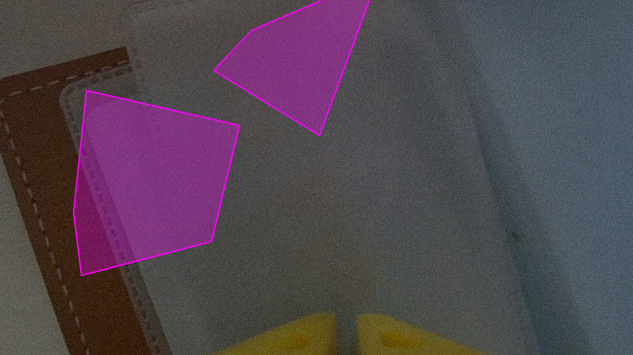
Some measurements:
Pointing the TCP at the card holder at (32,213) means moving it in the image up.
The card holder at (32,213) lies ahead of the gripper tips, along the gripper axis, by 0.5in.
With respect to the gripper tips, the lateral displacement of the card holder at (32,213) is 2.3in to the left.
